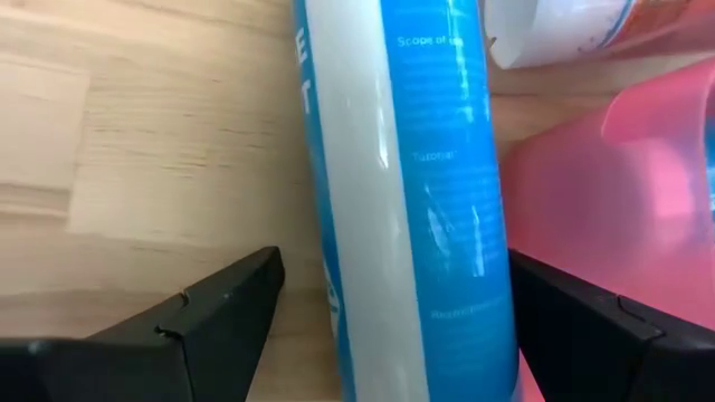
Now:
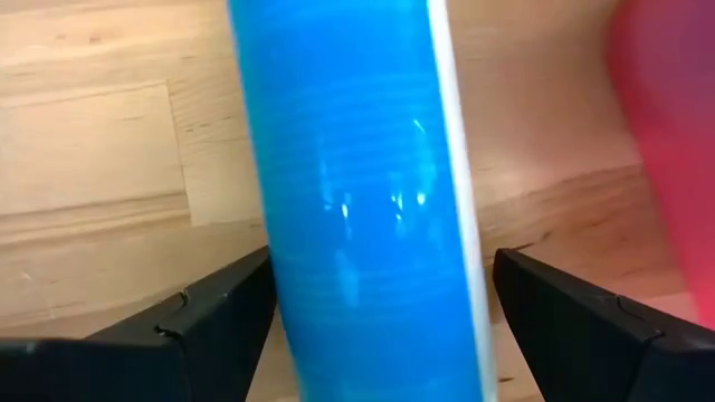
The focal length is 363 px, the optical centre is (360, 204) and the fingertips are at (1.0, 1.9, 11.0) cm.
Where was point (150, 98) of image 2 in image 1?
[62, 84]
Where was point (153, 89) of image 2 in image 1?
[70, 77]
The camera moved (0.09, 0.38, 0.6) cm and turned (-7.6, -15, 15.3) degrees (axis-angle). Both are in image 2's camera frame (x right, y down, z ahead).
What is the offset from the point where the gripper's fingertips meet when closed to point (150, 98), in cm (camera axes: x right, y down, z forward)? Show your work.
Same point in image 1: (62, 84)
Lens distortion: small
Corrected for the turn = (62, 84) rotated by (7.6, 15, -15.3) degrees = (165, 116)
Shift in y = 116 - 98 = 18 px
Pixels from centre = 116 - 204 = -88 px
Depth = (focal length × move down - pixels from centre × move ahead) / shift = (363 × 0.38 - (-88) × 0.6) / 18 = (137.94 - (-52.8)) / 18 = 190.74 / 18 = 10.6 cm
Right of the camera = (x - centre x) × depth / focal length = (150 - 360) × 10.6 / 363 = -6.1 cm
Down from the camera = (y - centre y) × depth / focal length = (98 - 204) × 10.6 / 363 = -3.1 cm
From the fingertips = (right, down, depth) - fingertips = (-6.1, -3.1, 10.6) - (1.0, 1.9, 11.0) = (-7.1, -5.0, -0.4) cm
Between the fingers? no
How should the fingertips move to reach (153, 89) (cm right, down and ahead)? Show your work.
Same point in image 1: (70, 77)
Lens distortion: small
Corrected for the turn = (70, 77) rotated by (7.6, 15, -15.3) degrees = (168, 107)
Shift in y = 107 - 89 = 18 px
Pixels from centre = 107 - 204 = -97 px
Depth = (focal length × move down - pixels from centre × move ahead) / shift = (363 × 0.38 - (-97) × 0.6) / 18 = (137.94 - (-58.2)) / 18 = 196.14 / 18 = 10.9 cm
Right of the camera = (x - centre x) × depth / focal length = (153 - 360) × 10.9 / 363 = -6.2 cm
Down from the camera = (y - centre y) × depth / focal length = (89 - 204) × 10.9 / 363 = -3.5 cm
From the fingertips = (right, down, depth) - fingertips = (-6.2, -3.5, 10.9) - (1.0, 1.9, 11.0) = (-7.2, -5.4, -0.1) cm
Between the fingers? no
